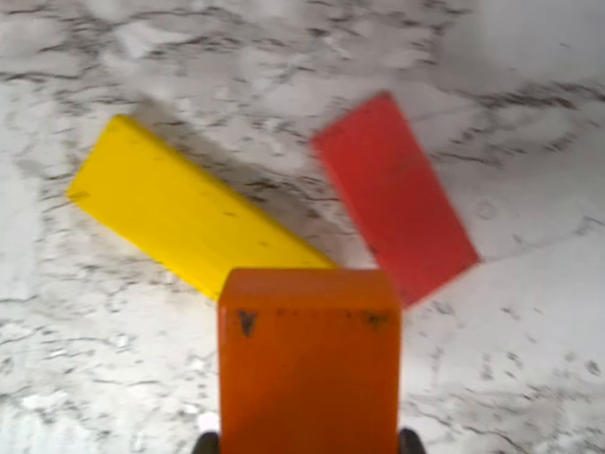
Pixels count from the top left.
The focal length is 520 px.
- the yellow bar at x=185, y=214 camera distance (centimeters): 16
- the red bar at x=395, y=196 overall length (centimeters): 6
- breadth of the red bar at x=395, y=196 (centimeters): 3
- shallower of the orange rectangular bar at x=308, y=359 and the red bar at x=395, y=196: orange rectangular bar
